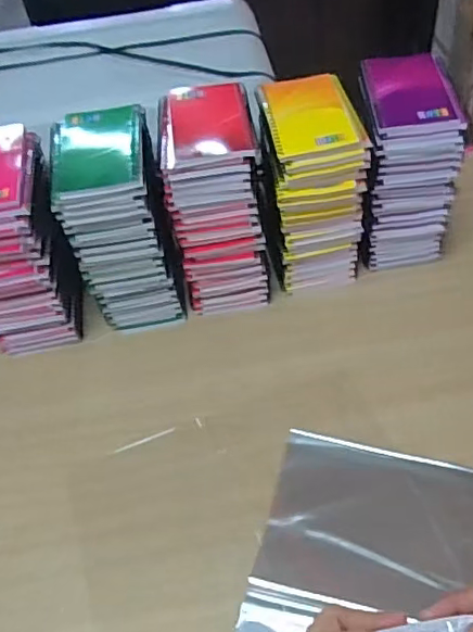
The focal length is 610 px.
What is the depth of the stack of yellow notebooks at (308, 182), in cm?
71.7
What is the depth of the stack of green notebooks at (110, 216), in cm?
71.9
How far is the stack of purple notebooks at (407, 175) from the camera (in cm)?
72.9
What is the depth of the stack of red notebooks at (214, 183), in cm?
73.1
